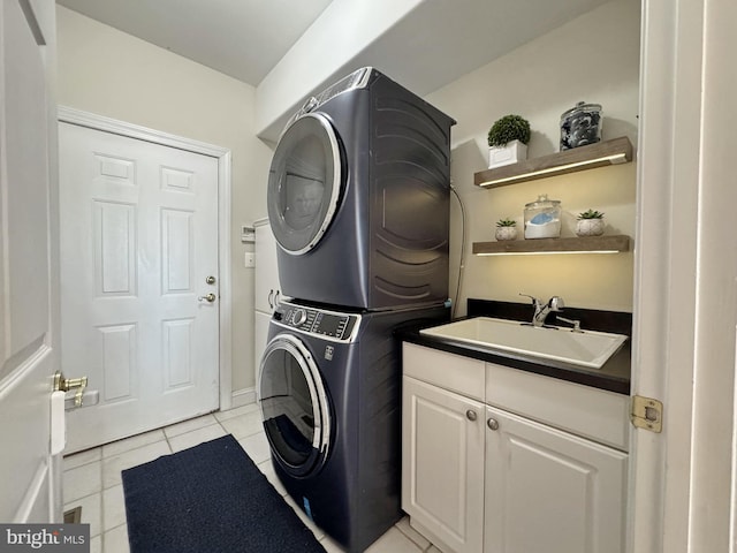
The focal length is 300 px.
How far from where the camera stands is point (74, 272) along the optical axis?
1847 millimetres

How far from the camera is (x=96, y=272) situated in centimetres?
192

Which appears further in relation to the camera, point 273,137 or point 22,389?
point 273,137

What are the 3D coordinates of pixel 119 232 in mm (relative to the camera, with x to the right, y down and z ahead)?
(-1655, -294, 1992)

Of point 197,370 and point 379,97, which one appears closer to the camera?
point 379,97

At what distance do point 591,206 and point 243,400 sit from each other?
108 inches

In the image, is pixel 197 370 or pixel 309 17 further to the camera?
pixel 197 370

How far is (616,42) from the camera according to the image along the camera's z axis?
4.12ft

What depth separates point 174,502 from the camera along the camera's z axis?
1474 millimetres

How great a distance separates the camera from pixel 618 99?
125 centimetres

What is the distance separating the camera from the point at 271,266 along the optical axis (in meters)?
2.28

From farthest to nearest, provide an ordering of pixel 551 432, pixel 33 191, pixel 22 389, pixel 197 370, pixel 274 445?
pixel 197 370 > pixel 274 445 > pixel 551 432 > pixel 33 191 > pixel 22 389

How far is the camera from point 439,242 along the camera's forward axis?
63.6 inches

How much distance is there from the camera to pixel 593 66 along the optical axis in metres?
1.32

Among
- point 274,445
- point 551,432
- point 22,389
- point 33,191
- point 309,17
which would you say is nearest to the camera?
point 22,389

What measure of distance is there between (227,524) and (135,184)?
6.88ft

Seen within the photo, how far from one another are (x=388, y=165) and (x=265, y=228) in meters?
1.38

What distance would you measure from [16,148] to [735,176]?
3.11 feet

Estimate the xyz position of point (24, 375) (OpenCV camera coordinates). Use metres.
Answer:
(-0.48, 0.14, 0.42)

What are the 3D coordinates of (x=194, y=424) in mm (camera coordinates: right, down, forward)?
(-1302, 1105, 2240)

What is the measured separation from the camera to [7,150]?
0.38m

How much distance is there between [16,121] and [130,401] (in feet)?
7.49

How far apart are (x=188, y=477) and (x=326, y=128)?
6.39ft
